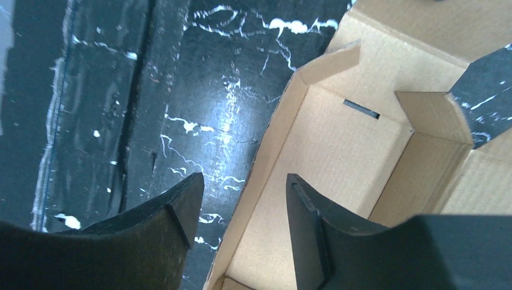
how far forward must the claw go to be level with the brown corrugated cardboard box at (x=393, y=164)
approximately 3.7 centimetres
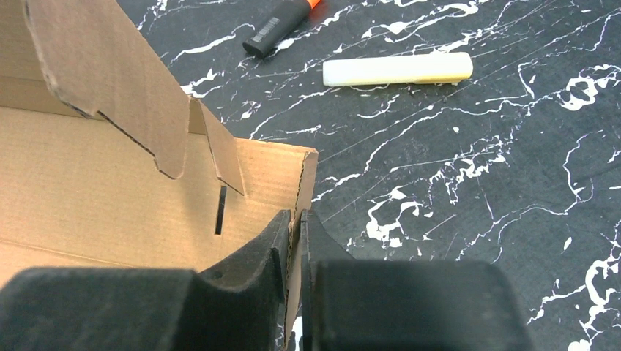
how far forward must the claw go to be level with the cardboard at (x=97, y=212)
approximately 2.1 centimetres
